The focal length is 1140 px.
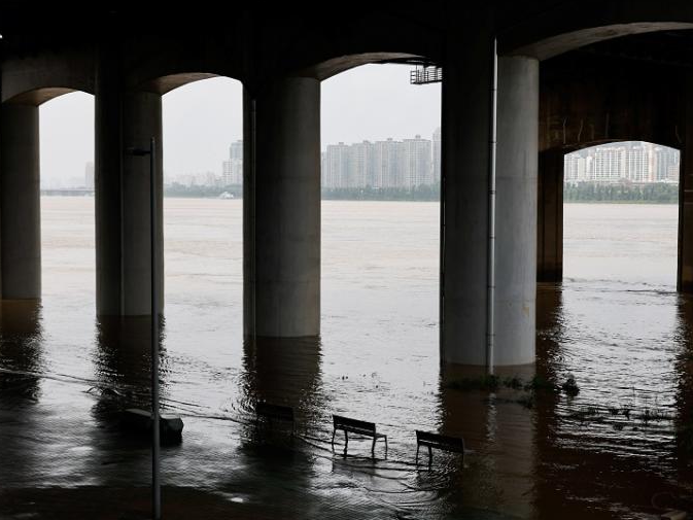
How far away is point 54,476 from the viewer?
661 inches

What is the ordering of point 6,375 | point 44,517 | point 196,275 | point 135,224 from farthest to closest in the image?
point 196,275 → point 135,224 → point 6,375 → point 44,517

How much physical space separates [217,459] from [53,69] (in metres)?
24.8

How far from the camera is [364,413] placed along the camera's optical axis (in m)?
21.1

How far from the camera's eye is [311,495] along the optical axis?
51.0 feet

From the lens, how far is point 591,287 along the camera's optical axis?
160ft

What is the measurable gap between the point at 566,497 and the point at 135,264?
24.1 meters

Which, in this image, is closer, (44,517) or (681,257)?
(44,517)

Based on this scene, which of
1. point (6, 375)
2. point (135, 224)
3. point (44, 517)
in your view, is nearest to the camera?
point (44, 517)

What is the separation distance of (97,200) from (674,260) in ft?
159

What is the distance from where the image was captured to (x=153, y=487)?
46.5 ft

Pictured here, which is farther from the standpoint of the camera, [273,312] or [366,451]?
[273,312]

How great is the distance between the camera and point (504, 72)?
82.9 feet

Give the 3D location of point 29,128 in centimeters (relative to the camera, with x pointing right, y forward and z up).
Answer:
(-1169, 4281, 486)

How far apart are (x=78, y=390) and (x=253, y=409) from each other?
14.5 ft

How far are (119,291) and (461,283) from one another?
14.8 m

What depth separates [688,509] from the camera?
1451cm

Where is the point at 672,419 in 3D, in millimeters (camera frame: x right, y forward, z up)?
(5838, 20179, -2856)

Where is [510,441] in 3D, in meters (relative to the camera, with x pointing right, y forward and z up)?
(2.72, 18.86, -3.01)

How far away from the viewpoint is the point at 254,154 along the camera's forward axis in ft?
103

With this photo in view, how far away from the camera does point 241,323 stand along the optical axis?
35220mm

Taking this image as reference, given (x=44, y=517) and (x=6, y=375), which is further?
(x=6, y=375)

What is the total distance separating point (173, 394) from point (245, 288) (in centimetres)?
922
